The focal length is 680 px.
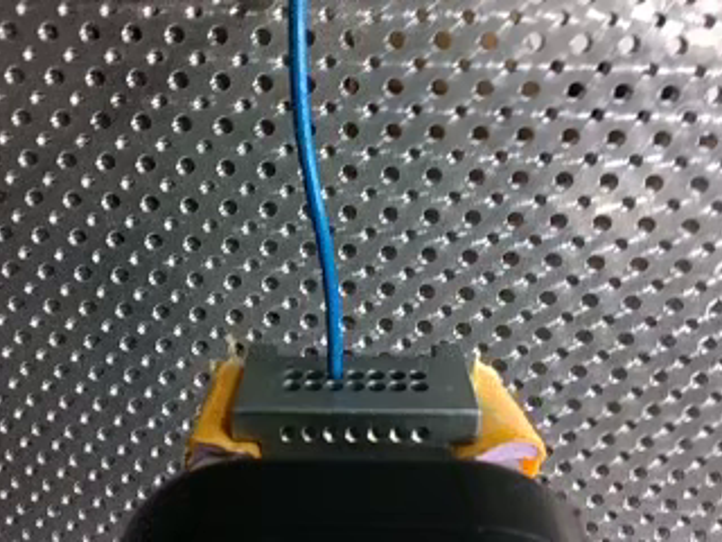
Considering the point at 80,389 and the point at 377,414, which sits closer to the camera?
the point at 377,414

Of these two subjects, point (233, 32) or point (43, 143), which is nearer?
point (233, 32)

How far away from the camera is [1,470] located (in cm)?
40.9

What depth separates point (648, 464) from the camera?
369 millimetres

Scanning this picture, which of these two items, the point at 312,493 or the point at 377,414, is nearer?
the point at 312,493

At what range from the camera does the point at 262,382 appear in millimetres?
114

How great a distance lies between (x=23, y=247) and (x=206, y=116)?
0.409ft

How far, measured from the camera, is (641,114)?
309 mm

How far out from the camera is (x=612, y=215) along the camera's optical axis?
324mm

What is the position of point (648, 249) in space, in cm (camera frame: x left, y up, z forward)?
(-13.7, 1.0, 32.8)

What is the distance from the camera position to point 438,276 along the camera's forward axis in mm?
341

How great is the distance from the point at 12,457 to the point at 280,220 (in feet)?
0.76

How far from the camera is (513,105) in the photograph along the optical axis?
1.017 ft

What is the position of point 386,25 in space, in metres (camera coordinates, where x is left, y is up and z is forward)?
(-0.011, 0.107, 0.303)

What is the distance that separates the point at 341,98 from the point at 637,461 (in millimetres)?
247

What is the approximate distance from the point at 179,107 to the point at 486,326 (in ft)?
0.61

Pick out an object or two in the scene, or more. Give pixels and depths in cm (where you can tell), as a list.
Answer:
- blue cable [317, 204]
- dark grey connector [355, 396]: 11.1 cm

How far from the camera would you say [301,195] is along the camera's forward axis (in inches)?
13.07
